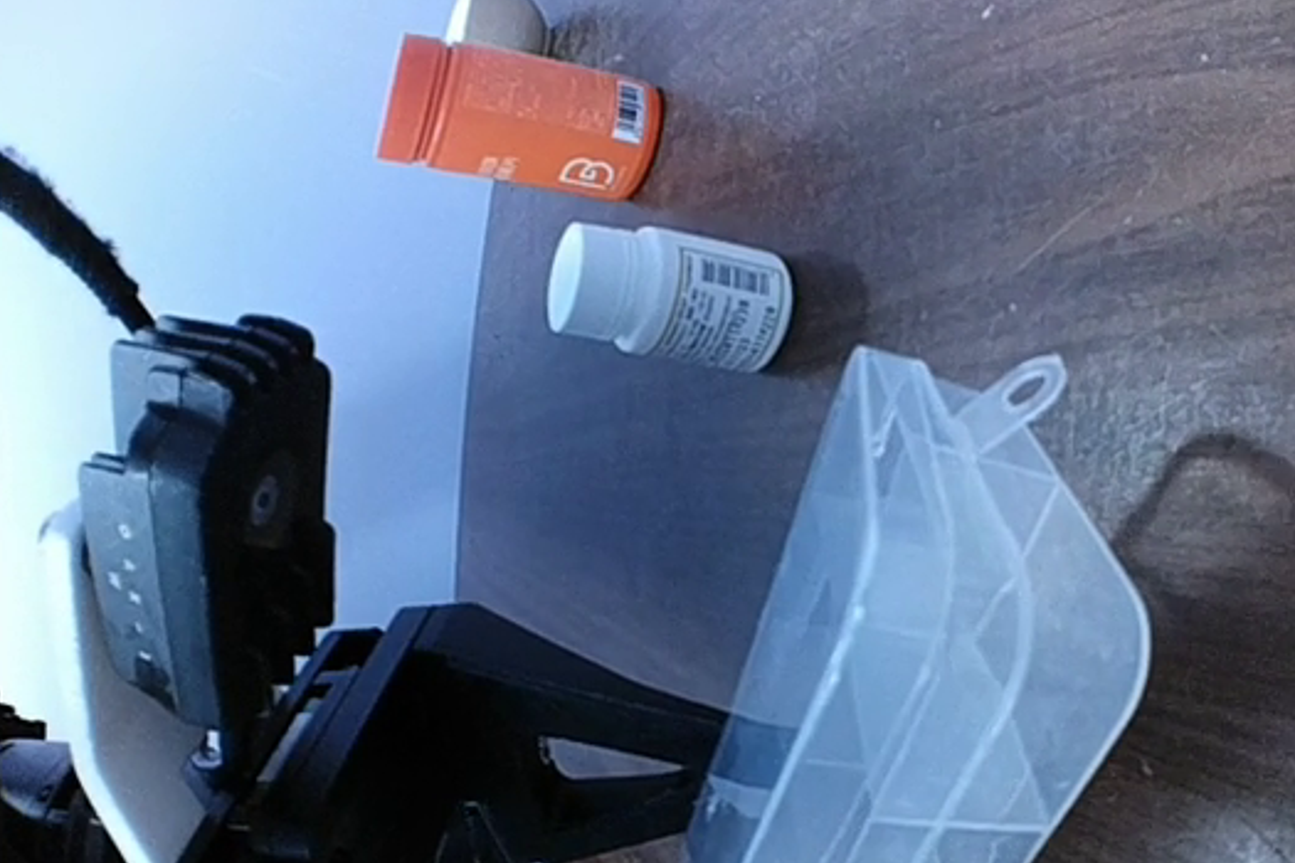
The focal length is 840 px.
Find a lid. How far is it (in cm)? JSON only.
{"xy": [420, 62], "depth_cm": 24.9}
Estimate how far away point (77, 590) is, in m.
0.086
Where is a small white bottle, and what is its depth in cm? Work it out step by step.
Pixel: (684, 297)
Edge pixels: (550, 275), (791, 315)
Apparent span = √((791 − 550)² + (315 − 275)²) = 244 px
Real span ≈ 6.3 cm
Depth = focal length × real span ÷ apparent span = 840 × 6.3 ÷ 244 = 21.7 cm
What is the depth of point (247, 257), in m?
0.552
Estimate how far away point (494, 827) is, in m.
0.187
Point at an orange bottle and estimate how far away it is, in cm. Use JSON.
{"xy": [482, 112], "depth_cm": 26.5}
